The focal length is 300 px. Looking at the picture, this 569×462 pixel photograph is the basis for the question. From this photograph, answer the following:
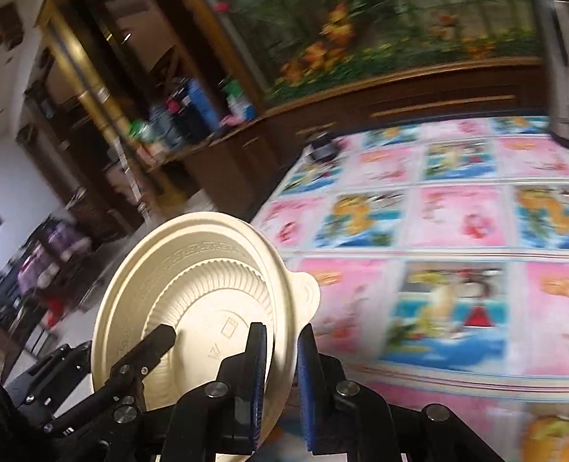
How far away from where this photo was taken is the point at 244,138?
5.081ft

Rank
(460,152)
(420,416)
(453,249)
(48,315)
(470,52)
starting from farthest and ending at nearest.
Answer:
1. (48,315)
2. (470,52)
3. (460,152)
4. (453,249)
5. (420,416)

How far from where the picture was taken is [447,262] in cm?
29.4

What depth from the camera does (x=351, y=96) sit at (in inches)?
48.21

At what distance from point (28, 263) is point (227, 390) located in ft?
11.267

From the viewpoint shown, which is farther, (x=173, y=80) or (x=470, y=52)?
(x=173, y=80)

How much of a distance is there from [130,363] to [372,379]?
0.201m

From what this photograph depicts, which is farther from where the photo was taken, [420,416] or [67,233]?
[67,233]

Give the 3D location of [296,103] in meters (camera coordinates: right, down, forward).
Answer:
(0.062, -0.624, 1.366)

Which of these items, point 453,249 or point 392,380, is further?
point 453,249

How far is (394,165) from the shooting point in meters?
0.497

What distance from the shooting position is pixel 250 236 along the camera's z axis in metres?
0.139

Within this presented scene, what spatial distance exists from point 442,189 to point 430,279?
0.170 m

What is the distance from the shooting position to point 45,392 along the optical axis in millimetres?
126

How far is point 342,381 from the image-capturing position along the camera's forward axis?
7.9cm

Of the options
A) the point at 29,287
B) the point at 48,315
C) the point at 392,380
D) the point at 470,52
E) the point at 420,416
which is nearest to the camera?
the point at 420,416

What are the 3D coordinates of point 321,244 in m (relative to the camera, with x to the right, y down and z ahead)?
(0.052, 0.018, 0.421)

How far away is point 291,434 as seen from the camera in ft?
0.729

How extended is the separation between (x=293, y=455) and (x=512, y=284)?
0.265 metres

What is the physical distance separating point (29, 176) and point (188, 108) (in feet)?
12.648

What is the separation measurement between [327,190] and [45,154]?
4.980 metres

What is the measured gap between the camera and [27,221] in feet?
10.800

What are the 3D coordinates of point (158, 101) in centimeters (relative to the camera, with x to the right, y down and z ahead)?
(-90.2, -96.0, 188.3)
